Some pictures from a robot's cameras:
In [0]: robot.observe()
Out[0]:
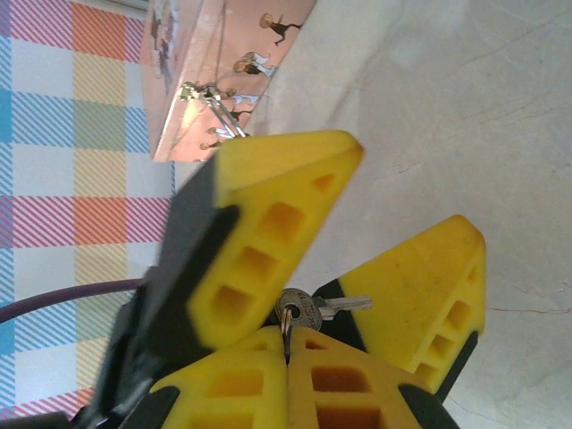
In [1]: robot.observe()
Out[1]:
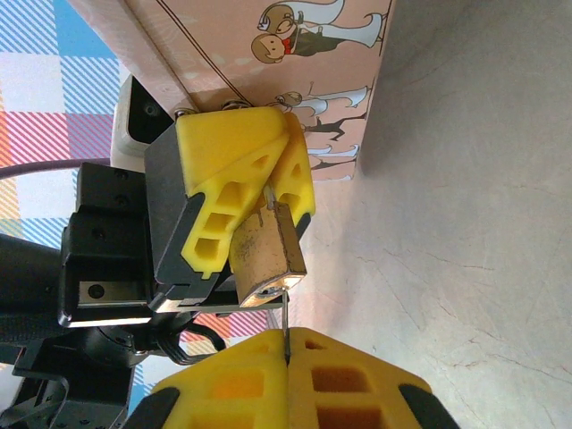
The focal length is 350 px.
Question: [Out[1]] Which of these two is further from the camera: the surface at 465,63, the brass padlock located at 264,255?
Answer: The surface at 465,63

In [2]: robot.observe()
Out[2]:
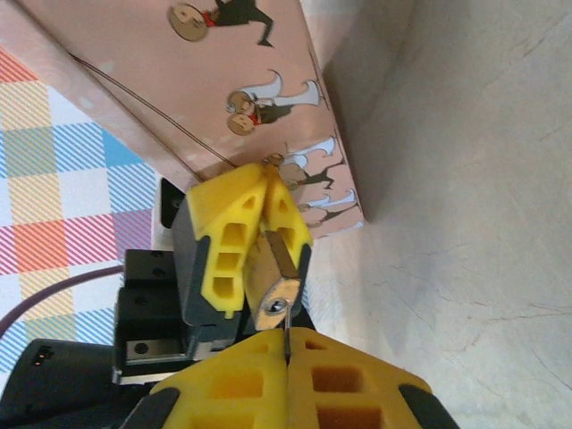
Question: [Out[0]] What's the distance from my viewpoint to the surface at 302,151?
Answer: 3.3 in

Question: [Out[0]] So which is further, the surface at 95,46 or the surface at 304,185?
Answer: The surface at 95,46

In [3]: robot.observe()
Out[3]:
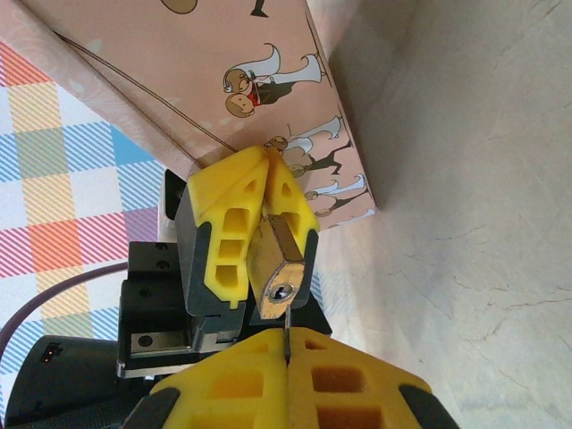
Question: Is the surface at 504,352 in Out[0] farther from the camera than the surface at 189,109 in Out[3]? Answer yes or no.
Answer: Yes

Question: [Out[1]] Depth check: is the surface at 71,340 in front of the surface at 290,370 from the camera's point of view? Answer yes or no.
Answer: No

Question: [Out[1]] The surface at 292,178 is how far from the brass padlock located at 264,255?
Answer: 1.2 in

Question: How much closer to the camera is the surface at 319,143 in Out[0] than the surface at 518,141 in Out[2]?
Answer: 1.3 in

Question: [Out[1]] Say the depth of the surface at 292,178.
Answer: 4.8 in

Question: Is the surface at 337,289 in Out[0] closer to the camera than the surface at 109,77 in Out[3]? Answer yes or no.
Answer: No

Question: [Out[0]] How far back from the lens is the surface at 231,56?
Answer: 11.8 in

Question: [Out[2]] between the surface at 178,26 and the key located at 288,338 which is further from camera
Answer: The surface at 178,26

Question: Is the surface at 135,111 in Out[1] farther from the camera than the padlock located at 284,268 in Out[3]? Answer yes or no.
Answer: Yes

